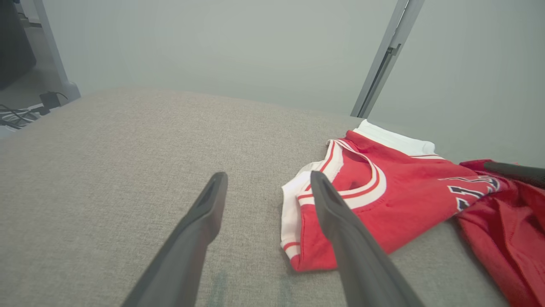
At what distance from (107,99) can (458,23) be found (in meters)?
0.905

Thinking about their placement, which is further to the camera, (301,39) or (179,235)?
(301,39)

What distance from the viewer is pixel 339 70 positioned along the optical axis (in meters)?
0.656

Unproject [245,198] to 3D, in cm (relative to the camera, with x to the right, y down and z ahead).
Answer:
(-2.6, 3.5, 20.6)

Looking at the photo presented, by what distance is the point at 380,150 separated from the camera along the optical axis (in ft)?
0.958

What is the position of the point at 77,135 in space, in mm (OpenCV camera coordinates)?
(-243, -35, 253)

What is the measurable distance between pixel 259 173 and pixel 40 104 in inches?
48.39

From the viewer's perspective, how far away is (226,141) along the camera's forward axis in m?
0.278

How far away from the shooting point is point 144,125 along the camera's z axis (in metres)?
0.284

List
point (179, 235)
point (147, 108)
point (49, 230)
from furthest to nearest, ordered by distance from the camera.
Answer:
point (147, 108), point (49, 230), point (179, 235)

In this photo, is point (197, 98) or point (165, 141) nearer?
point (165, 141)

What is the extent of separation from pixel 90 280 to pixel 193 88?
64.0cm

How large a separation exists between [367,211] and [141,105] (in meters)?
0.359

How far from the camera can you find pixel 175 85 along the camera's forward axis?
66.6cm

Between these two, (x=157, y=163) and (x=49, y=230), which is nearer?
(x=49, y=230)

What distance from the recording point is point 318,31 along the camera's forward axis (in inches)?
23.16

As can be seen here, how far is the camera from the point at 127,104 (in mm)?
335

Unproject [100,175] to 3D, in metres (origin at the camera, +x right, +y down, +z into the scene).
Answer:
(-0.172, 0.012, 0.205)

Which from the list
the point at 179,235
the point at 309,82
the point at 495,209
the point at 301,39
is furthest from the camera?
the point at 309,82

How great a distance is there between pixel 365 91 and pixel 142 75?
2.371 ft

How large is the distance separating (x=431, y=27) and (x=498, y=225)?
64.8 cm

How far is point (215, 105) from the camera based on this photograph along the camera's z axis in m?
0.376

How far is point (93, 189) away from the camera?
19.1 centimetres
